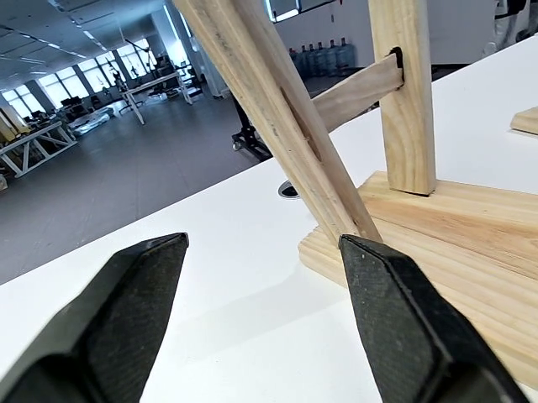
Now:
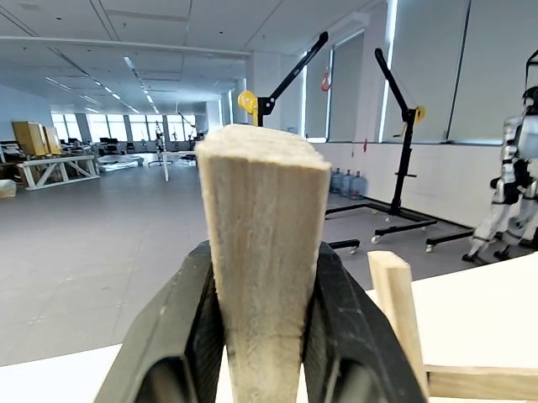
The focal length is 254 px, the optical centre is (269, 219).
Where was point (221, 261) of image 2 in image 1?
moved
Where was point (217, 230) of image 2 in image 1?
moved
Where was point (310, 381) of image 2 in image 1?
on the gripper
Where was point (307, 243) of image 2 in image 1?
moved
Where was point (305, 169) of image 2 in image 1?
moved
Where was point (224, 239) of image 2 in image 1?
moved
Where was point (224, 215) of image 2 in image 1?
moved
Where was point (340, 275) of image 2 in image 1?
on the gripper
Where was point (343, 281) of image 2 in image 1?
on the gripper
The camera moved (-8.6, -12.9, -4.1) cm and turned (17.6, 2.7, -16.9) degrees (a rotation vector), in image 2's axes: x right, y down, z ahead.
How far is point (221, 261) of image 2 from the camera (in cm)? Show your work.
In image 1: it moved, so can't triangulate
Depth ~ 6.0 cm
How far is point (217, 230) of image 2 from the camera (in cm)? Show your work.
In image 1: it moved, so can't triangulate
Depth ~ 5.7 cm
